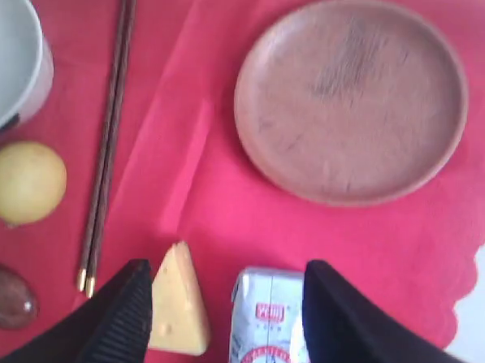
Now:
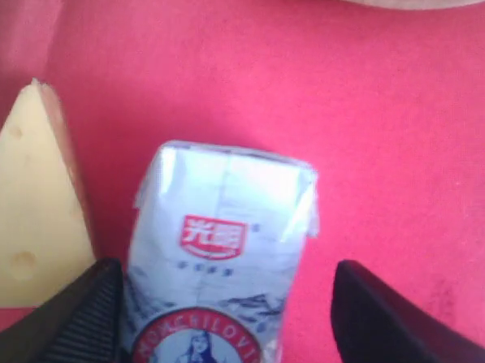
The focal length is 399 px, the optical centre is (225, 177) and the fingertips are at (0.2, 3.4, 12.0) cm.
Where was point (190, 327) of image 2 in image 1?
[265, 355]
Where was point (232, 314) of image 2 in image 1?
[283, 348]
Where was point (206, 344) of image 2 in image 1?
[273, 362]
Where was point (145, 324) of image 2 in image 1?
[244, 354]
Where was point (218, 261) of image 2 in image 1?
[273, 323]
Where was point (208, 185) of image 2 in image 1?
[265, 290]
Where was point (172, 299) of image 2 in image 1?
[255, 342]
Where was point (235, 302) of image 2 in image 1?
[284, 342]
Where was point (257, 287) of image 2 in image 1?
[292, 335]
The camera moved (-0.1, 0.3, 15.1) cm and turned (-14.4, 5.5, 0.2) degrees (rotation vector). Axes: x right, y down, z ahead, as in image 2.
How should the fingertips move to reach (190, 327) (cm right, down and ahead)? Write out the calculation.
In image 1: (265, 355)
Lens distortion: small
Without the rotation = (265, 355) rotated by (14.4, -5.5, -0.2) degrees = (225, 244)
Disparity in y = 244 − 327 = -83 px
Pixels from centre = 244 − 177 = 67 px
Depth = (focal length × move down − pixels from centre × move ahead) ÷ disparity = (399 × 0.3 − 67 × 15.1) ÷ (-83) = (119.7 − 1011.7) ÷ (-83) = -892 ÷ (-83) = 10.7 cm
Right of the camera = (x − centre x) × depth ÷ focal length = (190 − 225) × 10.7 ÷ 399 = -0.9 cm
Down from the camera = (y − centre y) × depth ÷ focal length = (327 − 177) × 10.7 ÷ 399 = 4.0 cm
Offset = (right, down, depth) − fingertips = (-0.9, 4.0, 10.7) − (0.2, 3.4, 12.0) = (-1.1, 0.6, -1.3) cm
Between the fingers? yes
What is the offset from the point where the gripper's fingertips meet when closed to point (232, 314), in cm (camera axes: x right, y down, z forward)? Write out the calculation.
In image 1: (283, 348)
Lens distortion: small
Without the rotation = (283, 348) rotated by (14.4, -5.5, -0.2) degrees = (242, 238)
Disparity in y = 238 − 314 = -76 px
Pixels from centre = 238 − 177 = 61 px
Depth = (focal length × move down − pixels from centre × move ahead) ÷ disparity = (399 × 0.3 − 61 × 15.1) ÷ (-76) = (119.7 − 921.1) ÷ (-76) = -801.4 ÷ (-76) = 10.5 cm
Right of the camera = (x − centre x) × depth ÷ focal length = (232 − 225) × 10.5 ÷ 399 = 0.2 cm
Down from the camera = (y − centre y) × depth ÷ focal length = (314 − 177) × 10.5 ÷ 399 = 3.6 cm
Offset = (right, down, depth) − fingertips = (0.2, 3.6, 10.5) − (0.2, 3.4, 12.0) = (0.0, 0.2, -1.5) cm
Between the fingers? yes
